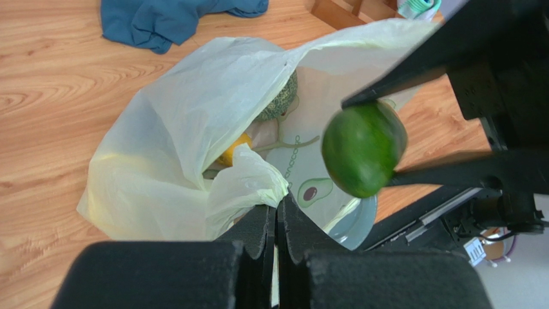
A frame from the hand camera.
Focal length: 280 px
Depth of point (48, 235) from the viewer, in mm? Roughly 344 millimetres.
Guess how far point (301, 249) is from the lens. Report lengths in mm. Roughly 71 millimetres.
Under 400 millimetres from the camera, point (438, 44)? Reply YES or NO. YES.
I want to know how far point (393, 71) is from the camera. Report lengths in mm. Roughly 168 millimetres.
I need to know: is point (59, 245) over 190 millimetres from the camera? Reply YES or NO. YES.
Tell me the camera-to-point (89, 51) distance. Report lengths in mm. Roughly 420 millimetres.
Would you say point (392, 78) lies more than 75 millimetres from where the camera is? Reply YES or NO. YES.
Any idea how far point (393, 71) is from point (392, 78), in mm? Roughly 4 millimetres.
